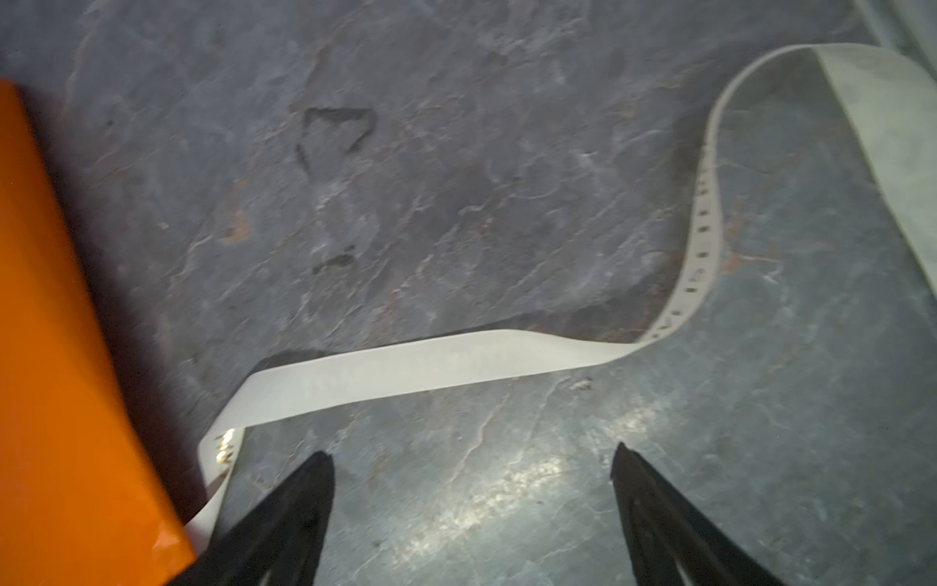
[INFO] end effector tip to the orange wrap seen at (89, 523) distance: 0.224 meters
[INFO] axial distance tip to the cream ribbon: 0.072 meters
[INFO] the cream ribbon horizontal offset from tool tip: 0.114 meters to the left
